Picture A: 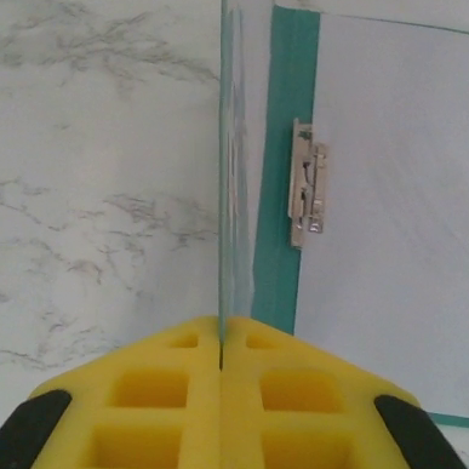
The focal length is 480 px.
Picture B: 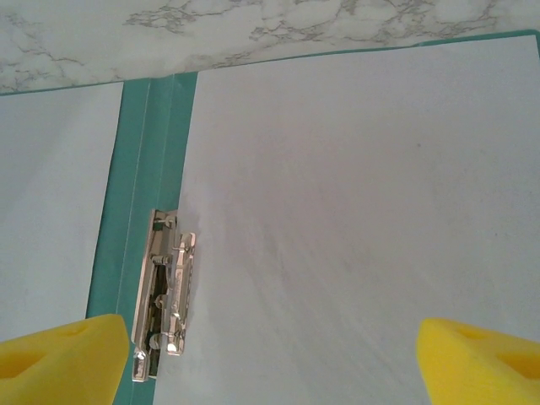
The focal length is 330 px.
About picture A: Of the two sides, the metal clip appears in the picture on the right.
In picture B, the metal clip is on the left.
